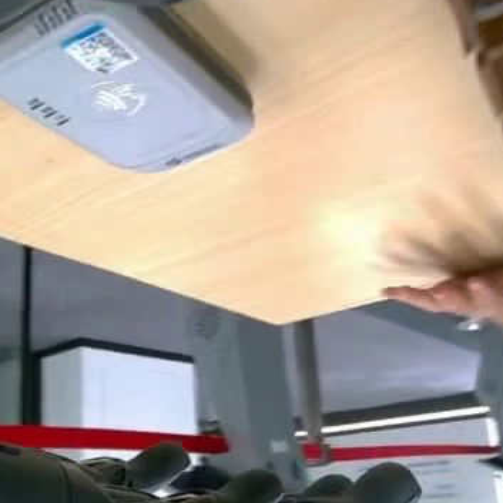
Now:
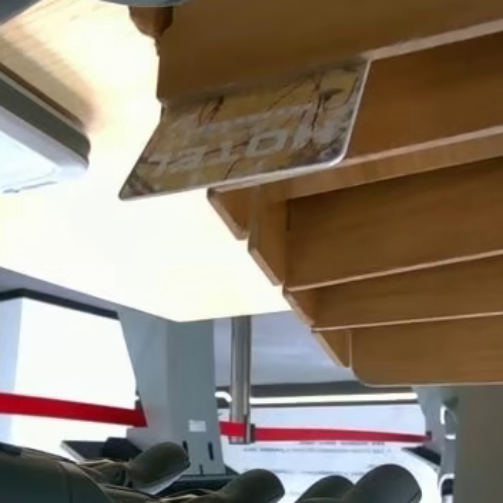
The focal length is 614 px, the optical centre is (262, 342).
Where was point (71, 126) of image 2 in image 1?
[237, 81]
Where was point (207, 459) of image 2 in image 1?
[291, 479]
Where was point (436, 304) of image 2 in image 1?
out of view
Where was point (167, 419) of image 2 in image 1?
[249, 442]
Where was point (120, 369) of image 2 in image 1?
[188, 411]
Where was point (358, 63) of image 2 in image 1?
out of view
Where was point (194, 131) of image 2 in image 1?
out of view
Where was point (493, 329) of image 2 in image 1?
out of view
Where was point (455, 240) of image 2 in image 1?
out of view
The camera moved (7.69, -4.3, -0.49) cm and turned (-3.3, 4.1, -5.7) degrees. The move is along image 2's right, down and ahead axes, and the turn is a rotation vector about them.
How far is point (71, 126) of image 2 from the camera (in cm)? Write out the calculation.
In image 1: (237, 81)
Lens distortion: small
Corrected for the turn = (237, 81) rotated by (3.3, -4.1, 5.7) degrees = (220, 34)
Disparity in x = 220 - 71 = 149 px
Pixels from centre = 220 - 262 = -42 px
Depth = (focal length × move right - pixels from centre × move ahead) / disparity = (614 × 7.69 - (-42) × (-0.49)) / 149 = (4721.66 - 20.58) / 149 = 4701.08 / 149 = 31.6 cm
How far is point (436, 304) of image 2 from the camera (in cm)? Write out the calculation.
In image 1: out of view, so can't triangulate
Depth by eye ≈ 21.2 cm
